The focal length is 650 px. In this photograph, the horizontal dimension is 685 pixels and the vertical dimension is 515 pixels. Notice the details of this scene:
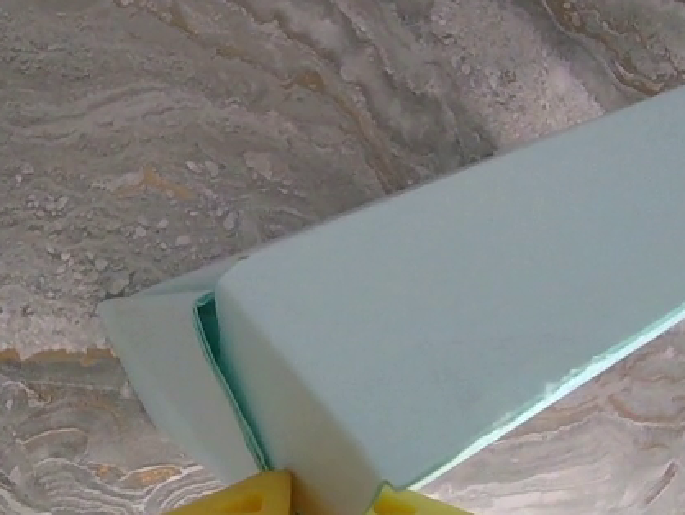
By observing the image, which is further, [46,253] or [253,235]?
[253,235]

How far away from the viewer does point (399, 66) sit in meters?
0.230

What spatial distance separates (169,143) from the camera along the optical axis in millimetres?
189

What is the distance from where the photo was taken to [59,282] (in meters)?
0.172

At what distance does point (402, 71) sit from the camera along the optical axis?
0.756 feet

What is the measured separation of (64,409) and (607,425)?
0.211 metres

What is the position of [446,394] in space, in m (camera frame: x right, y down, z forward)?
(0.013, 0.017, 0.080)

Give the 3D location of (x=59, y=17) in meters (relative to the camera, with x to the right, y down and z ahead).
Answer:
(-0.079, -0.067, 0.176)

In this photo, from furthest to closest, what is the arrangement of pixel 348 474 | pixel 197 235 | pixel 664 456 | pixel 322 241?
1. pixel 664 456
2. pixel 197 235
3. pixel 322 241
4. pixel 348 474

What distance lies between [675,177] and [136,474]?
153 mm

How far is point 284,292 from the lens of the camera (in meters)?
0.089

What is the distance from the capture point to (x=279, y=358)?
8.2 centimetres

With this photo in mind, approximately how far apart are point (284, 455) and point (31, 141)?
12.6 cm

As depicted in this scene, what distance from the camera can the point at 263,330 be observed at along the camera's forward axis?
0.084 m

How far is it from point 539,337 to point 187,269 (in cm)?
12.5

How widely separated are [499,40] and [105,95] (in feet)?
0.497

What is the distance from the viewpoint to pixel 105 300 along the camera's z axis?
0.567 ft

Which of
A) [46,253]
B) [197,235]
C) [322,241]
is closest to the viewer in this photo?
[322,241]

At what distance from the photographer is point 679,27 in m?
0.305

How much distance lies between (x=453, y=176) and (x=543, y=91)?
6.69 inches

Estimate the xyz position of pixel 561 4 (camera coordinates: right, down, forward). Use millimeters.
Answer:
(90, -104, 270)

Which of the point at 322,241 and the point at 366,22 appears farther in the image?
the point at 366,22

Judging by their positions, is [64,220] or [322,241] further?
[64,220]
